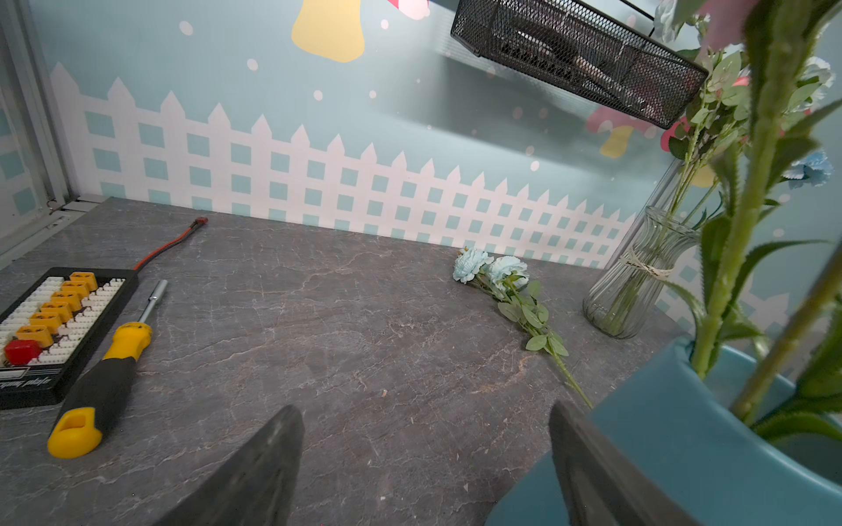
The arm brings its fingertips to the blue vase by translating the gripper 104 mm to the right, 28 mm down and 19 mm forward.
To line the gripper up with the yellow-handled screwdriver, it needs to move 239 mm to the left.
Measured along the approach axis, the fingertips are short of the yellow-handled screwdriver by 86 mm.
